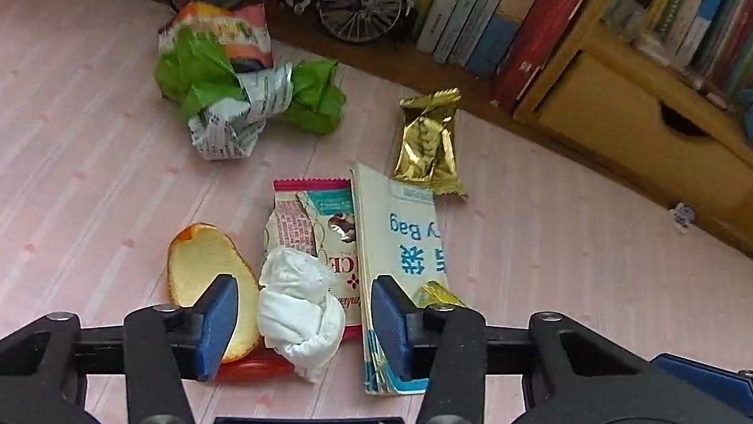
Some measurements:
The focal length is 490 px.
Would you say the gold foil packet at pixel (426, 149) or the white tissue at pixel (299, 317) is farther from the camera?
Farther: the gold foil packet
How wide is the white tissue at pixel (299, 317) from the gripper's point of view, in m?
Approximately 0.036 metres.
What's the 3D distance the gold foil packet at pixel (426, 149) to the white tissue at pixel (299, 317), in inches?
The distance is about 5.6 inches.
